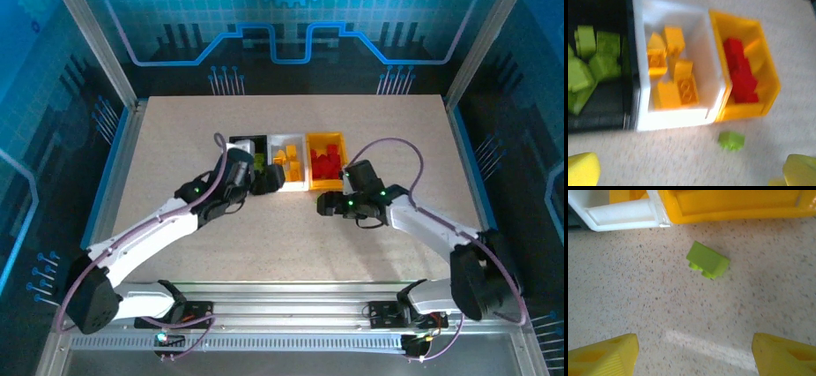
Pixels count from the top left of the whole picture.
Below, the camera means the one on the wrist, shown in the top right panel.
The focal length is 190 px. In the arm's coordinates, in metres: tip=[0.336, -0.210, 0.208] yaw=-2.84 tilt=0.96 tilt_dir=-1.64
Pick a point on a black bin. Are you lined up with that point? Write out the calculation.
Black bin: pixel (584, 124)
Spot straight below the gripper: (627, 168)
Error right in the picture ~ -0.061 m
Error up in the picture ~ 0.045 m
Picture right, in the arm's axes = (cos(yaw), sin(yaw)) = (cos(-2.84), sin(-2.84)) = (-0.955, -0.297)
Picture up, in the arm's axes = (-sin(yaw), cos(yaw)) = (0.297, -0.955)
Move = error right * picture right + error up * picture up = -0.061 * (-0.955, -0.297) + 0.045 * (0.297, -0.955) = (0.072, -0.025) m
Goal = tip + move = (0.336, -0.210) + (0.072, -0.025) = (0.408, -0.235) m
Distance to move = sqrt(0.072**2 + (-0.025)**2) = 0.076 m
Lined up (within 0.02 m)? 0.076 >= 0.02, so no
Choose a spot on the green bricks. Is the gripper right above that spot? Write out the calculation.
Green bricks: pixel (579, 71)
Spot straight below the gripper: (627, 168)
Error right in the picture ~ -0.079 m
Error up in the picture ~ 0.106 m
Picture right, in the arm's axes = (cos(yaw), sin(yaw)) = (cos(-2.84), sin(-2.84)) = (-0.955, -0.297)
Picture up, in the arm's axes = (-sin(yaw), cos(yaw)) = (0.297, -0.955)
Move = error right * picture right + error up * picture up = -0.079 * (-0.955, -0.297) + 0.106 * (0.297, -0.955) = (0.107, -0.078) m
Goal = tip + move = (0.336, -0.210) + (0.107, -0.078) = (0.443, -0.288) m
Distance to move = sqrt(0.107**2 + (-0.078)**2) = 0.132 m
Lined up (within 0.02 m)? 0.132 >= 0.02, so no
